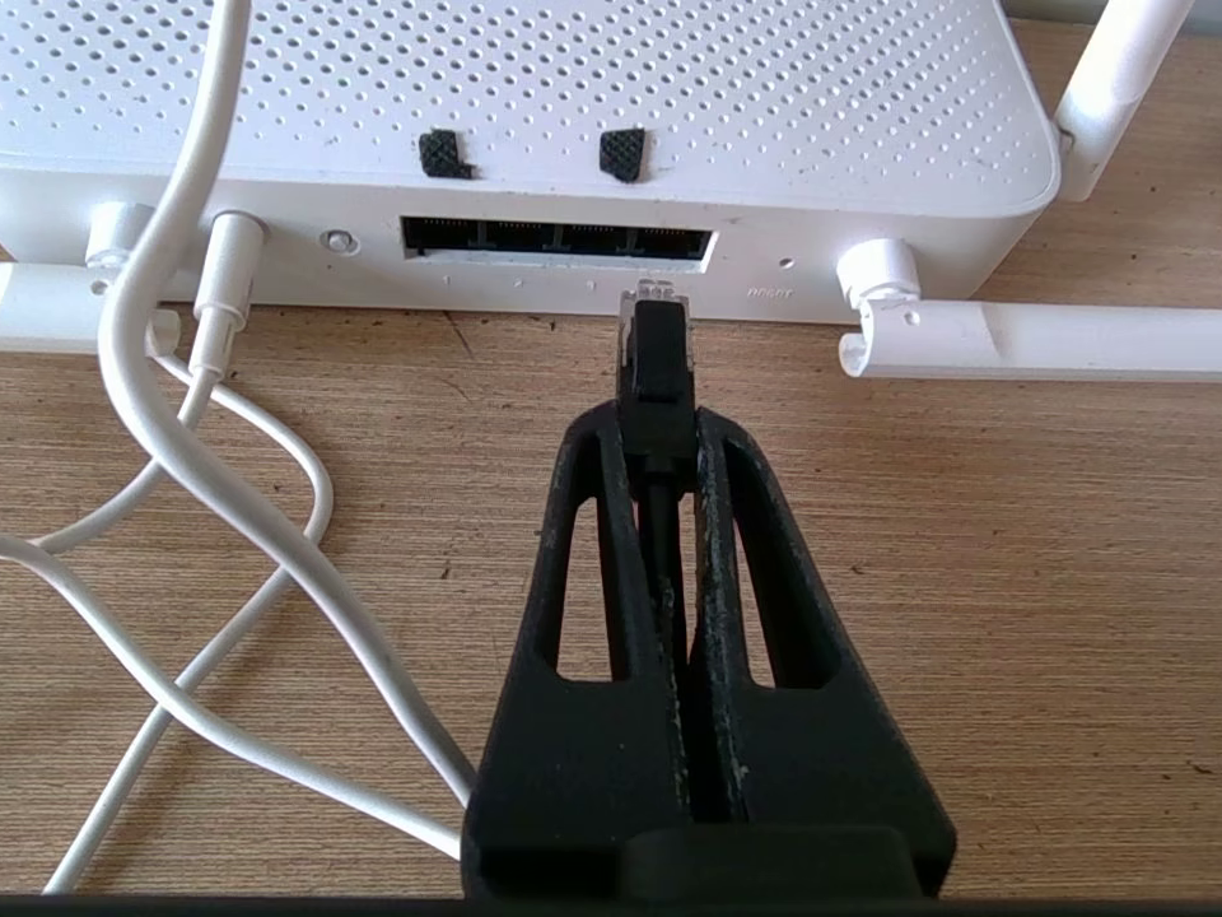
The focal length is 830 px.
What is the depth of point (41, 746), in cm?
12.4
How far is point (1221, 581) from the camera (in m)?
0.154
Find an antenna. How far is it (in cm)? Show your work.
Location: (1129, 42)
Opposite edges: (1074, 71), (1138, 105)
Span in pixels = √((1138 − 1074)² + (105 − 71)²) = 72 px
Actual span ≈ 1.4 cm
Depth = focal length × actual span ÷ span in pixels = 830 × 1.4 ÷ 72 = 16.1 cm
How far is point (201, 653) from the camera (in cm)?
12.9
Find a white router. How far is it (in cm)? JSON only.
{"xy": [796, 157], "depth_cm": 14.7}
